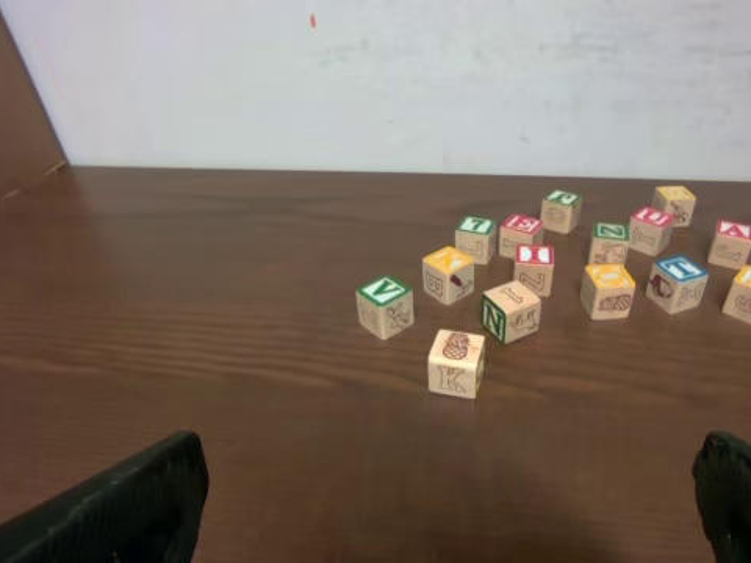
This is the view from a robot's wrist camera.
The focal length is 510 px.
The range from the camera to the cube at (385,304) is 14 in.
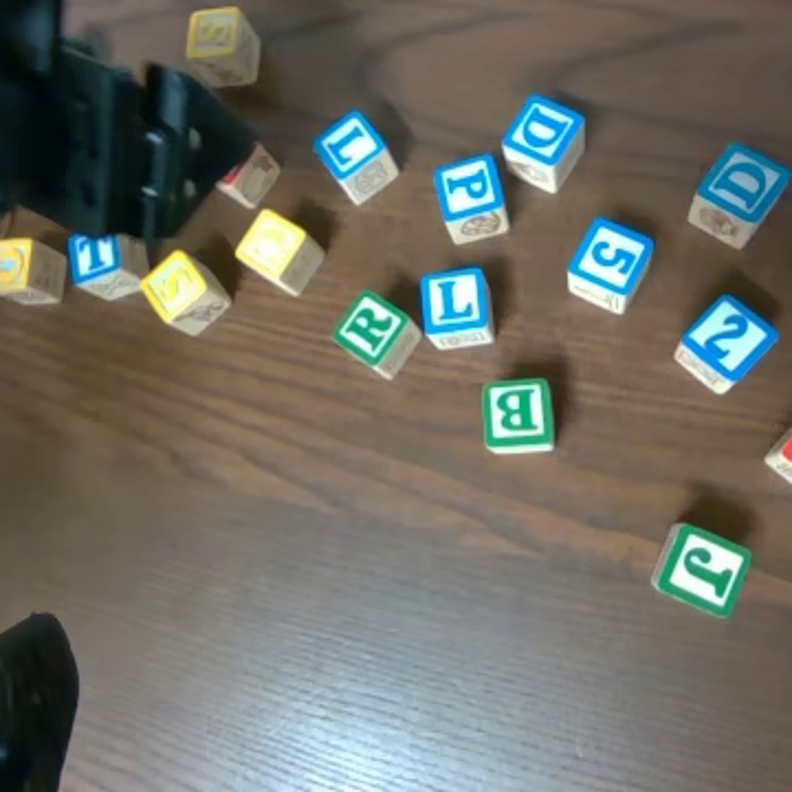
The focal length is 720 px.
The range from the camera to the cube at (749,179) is 12 in.
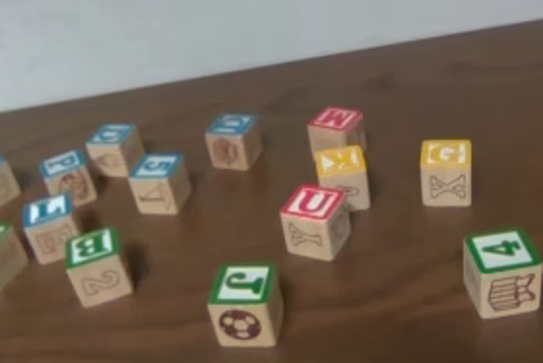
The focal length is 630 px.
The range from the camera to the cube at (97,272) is 14 in.
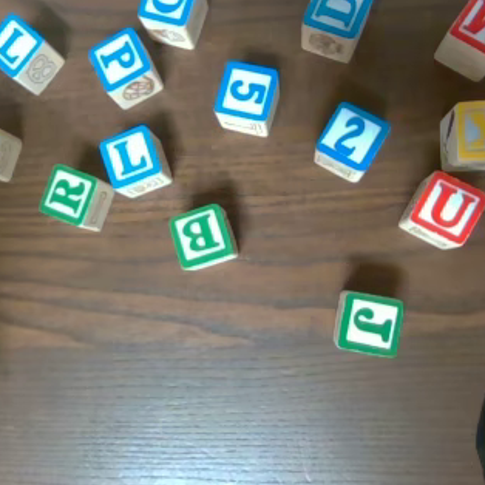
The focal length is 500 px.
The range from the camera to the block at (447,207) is 10 in.
